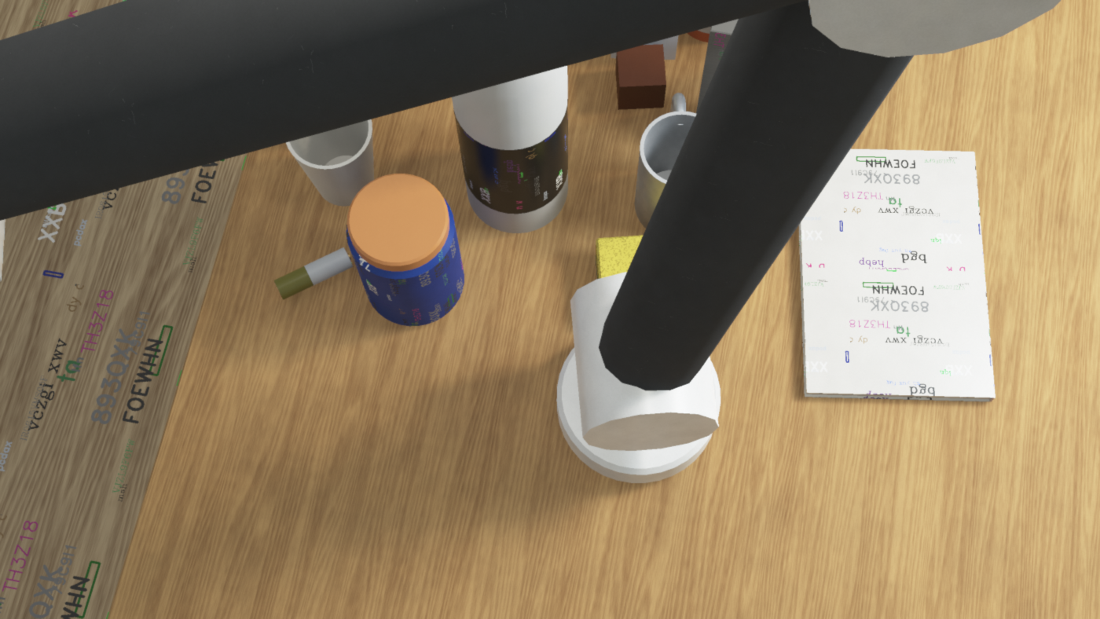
Operator: Where along the depth axis is the cube seen at [640, 77], counting from the camera? Use a full sentence.
Robot: As far as I can tell, the cube seen at [640, 77] is 121.0 centimetres from the camera.
Operator: I want to know how far the jar seen at [405, 249] is from the camera. Use a full sentence.
Robot: The jar seen at [405, 249] lies at roughly 105.8 centimetres from the camera.
Operator: Can you tell if the book seen at [896, 280] is closer to the camera than the point at [93, 1]? Answer yes or no.
Robot: Yes.
